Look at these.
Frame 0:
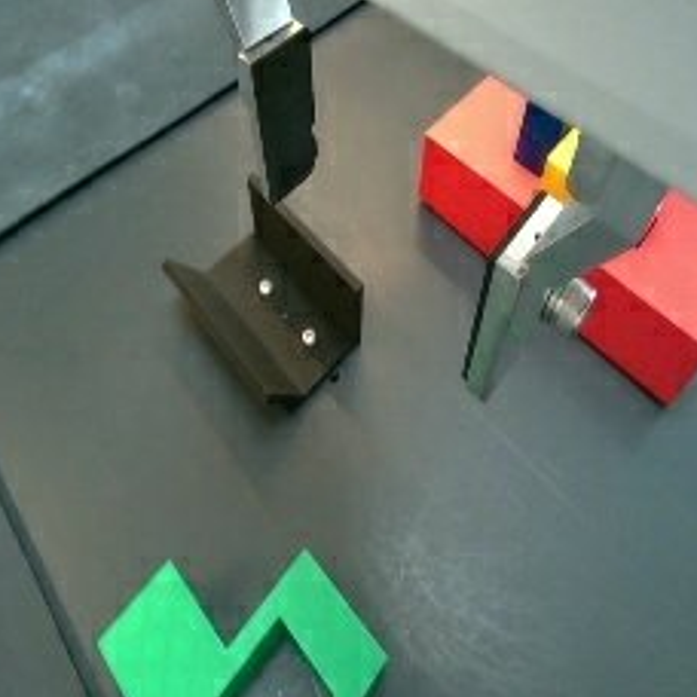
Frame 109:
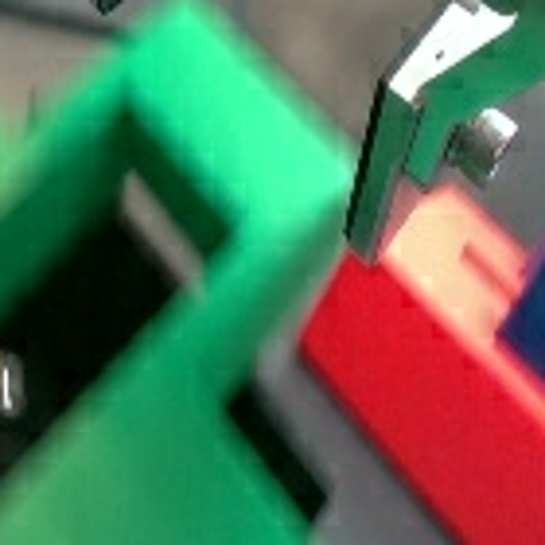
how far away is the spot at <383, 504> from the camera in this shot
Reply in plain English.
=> The spot at <383, 504> is at a depth of 0.255 m.
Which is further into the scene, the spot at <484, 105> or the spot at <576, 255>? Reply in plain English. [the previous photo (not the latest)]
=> Of the spot at <484, 105> and the spot at <576, 255>, the one sitting further away is the spot at <484, 105>.
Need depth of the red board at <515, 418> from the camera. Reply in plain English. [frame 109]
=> From where the picture was taken, the red board at <515, 418> is about 0.250 m away.
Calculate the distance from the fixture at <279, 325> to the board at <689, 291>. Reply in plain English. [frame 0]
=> The distance of the fixture at <279, 325> from the board at <689, 291> is about 0.281 m.
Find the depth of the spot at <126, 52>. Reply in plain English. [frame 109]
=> The distance from the camera to the spot at <126, 52> is 0.148 m.
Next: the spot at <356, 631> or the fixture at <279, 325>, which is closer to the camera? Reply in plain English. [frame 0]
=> Weighing the spot at <356, 631> against the fixture at <279, 325> for camera distance, the nearer is the spot at <356, 631>.
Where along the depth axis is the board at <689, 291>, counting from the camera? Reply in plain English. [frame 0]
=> Looking through the camera, the board at <689, 291> is about 0.310 m away.
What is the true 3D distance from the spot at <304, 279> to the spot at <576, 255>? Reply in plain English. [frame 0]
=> distance from the spot at <304, 279> to the spot at <576, 255> is roughly 0.282 m
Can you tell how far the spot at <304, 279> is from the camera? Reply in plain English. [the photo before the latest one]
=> Along the camera's viewing axis, the spot at <304, 279> is 0.371 m out.
